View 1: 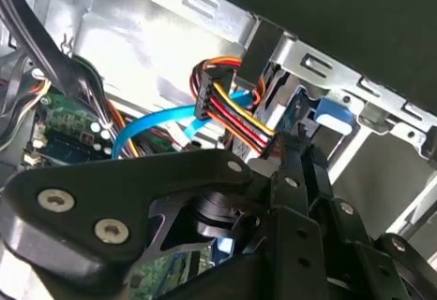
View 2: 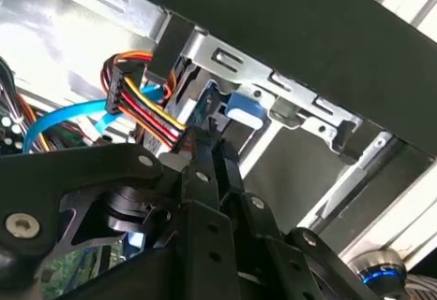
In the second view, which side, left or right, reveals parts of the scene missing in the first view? Right
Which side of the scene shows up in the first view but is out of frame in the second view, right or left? Left
